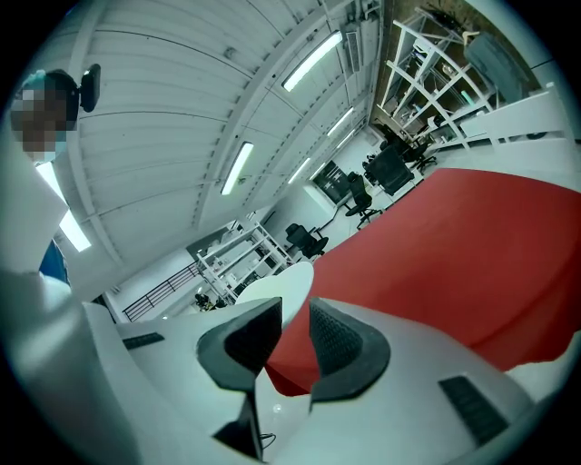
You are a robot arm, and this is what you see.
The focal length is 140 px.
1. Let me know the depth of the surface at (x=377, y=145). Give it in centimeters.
392.7 centimeters
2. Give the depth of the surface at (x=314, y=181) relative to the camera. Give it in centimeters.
489.1 centimeters
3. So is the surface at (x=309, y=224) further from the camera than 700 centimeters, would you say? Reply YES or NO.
NO
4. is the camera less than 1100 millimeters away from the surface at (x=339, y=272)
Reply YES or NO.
YES
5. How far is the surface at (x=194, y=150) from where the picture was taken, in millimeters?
1532 millimeters
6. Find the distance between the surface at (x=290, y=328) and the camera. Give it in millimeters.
373 millimeters
